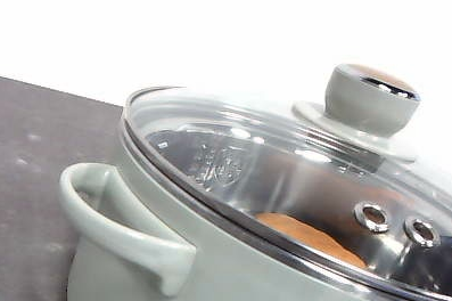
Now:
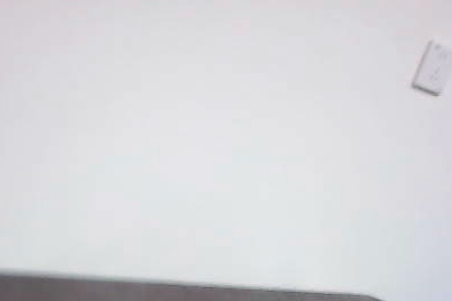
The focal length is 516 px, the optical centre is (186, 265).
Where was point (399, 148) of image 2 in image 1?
out of view
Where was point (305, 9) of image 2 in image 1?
out of view
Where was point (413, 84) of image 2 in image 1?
out of view
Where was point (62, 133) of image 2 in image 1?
out of view
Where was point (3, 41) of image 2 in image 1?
out of view
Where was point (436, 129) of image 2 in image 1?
out of view
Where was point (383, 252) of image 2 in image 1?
out of view
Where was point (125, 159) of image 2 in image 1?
out of view
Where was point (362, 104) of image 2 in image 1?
out of view
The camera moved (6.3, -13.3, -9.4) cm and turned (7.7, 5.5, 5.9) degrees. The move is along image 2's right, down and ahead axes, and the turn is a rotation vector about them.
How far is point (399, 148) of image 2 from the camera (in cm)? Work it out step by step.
In image 1: out of view, so can't triangulate
Estimated depth: about 109.2 cm
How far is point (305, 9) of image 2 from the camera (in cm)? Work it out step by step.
In image 1: out of view, so can't triangulate
Estimated depth: about 88.9 cm
